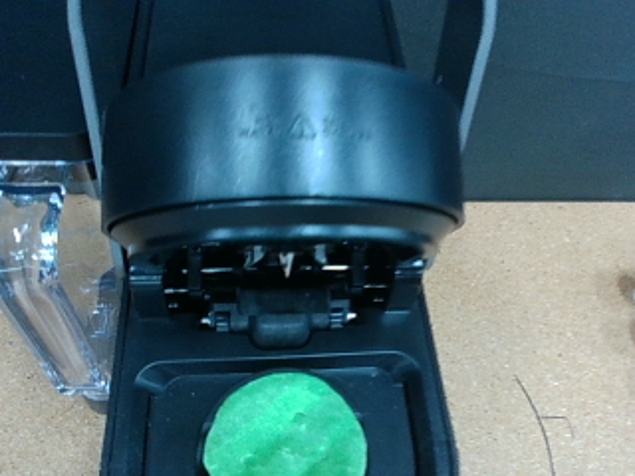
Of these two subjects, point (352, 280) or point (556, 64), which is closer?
point (352, 280)

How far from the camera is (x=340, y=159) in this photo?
0.451 feet

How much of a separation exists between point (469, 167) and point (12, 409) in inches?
17.35

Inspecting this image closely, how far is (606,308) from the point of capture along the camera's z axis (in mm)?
577

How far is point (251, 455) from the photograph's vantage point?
0.203 metres

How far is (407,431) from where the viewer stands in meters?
0.223

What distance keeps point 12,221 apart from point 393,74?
7.00 inches

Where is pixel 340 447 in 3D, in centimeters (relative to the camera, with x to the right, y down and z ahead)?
(0.4, 7.2, 20.8)

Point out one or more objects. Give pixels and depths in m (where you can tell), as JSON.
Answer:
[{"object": "raised lid", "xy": [278, 149], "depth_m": 0.135}, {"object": "clear water tank", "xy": [50, 258]}, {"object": "pod", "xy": [284, 427], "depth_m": 0.210}]

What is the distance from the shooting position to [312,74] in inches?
5.35

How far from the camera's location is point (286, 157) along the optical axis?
0.136m

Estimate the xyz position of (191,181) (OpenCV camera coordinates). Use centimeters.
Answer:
(-3.1, -1.3, 13.8)

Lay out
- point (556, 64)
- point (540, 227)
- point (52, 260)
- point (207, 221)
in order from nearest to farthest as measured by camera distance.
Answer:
point (207, 221), point (52, 260), point (556, 64), point (540, 227)

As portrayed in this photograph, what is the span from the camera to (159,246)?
0.502 ft

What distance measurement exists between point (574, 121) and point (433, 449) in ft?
1.319

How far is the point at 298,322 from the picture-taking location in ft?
0.736

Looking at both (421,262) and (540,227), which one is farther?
(540,227)

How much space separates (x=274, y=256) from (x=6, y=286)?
120 millimetres
